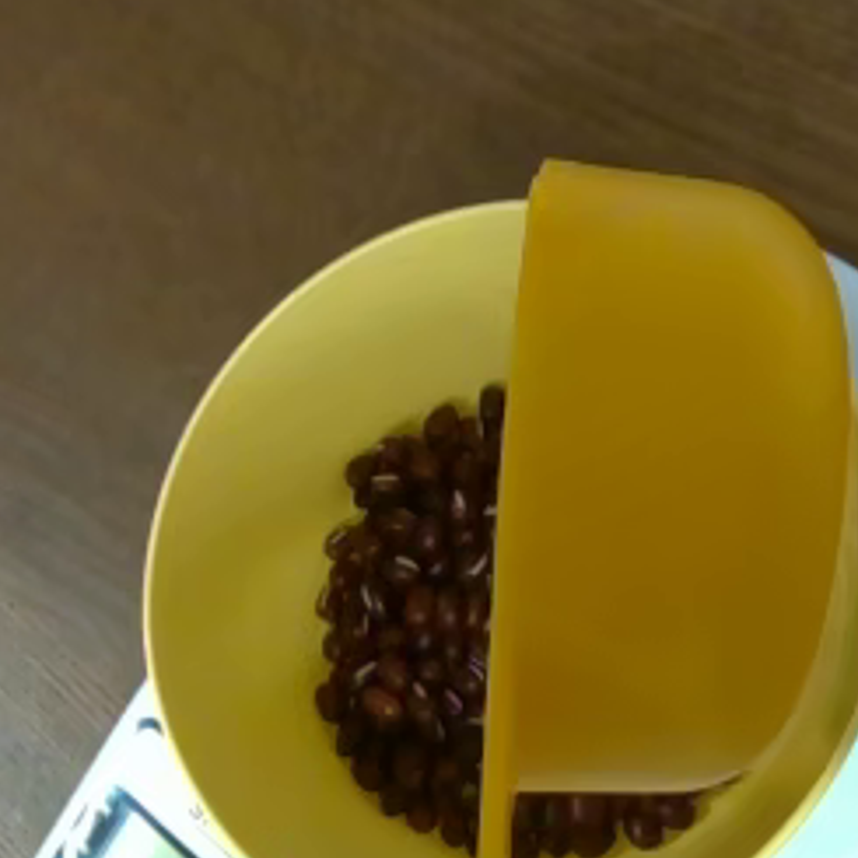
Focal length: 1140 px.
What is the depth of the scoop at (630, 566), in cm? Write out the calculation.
True size ≈ 3.1 cm
Edge pixels: (498, 556), (830, 582)
Size in pixels = sqrt((830 - 498)^2 + (582 - 556)^2) = 333 px
Distance = focal length * true size / size in pixels = 1140 * 3.1 / 333 = 10.6 cm
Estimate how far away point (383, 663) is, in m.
0.21
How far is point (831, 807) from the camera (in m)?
0.20
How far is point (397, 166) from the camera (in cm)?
29.9
